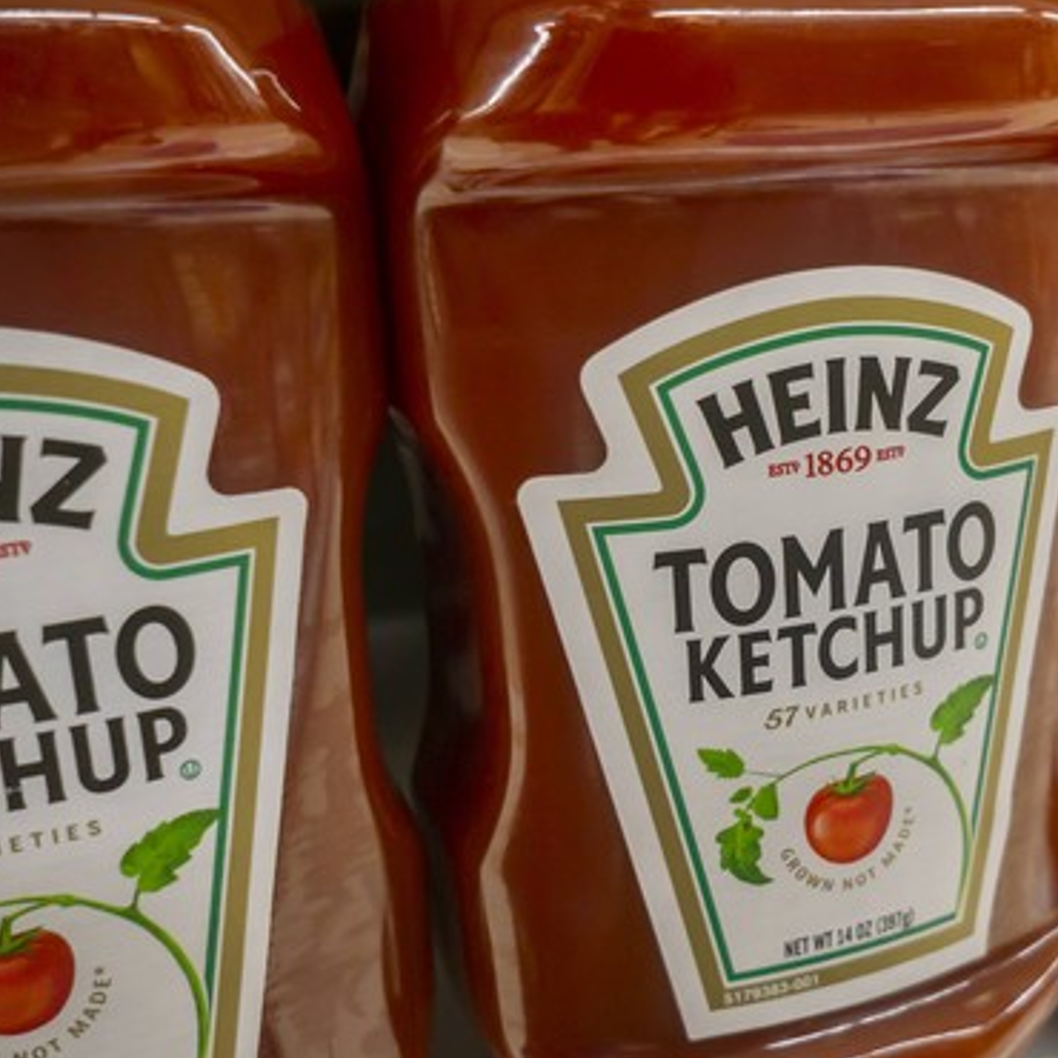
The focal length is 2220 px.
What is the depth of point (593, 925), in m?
0.292
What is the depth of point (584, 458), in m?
0.272
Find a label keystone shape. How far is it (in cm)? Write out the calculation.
Location: (810, 627)
Edge pixels: (793, 1016), (827, 273)
Apparent size = √((827 − 793)² + (1016 − 273)²) = 744 px
Real size ≈ 9.5 cm
Distance = focal length × real size ÷ apparent size = 2220 × 9.5 ÷ 744 = 28.3 cm
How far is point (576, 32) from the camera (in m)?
0.253
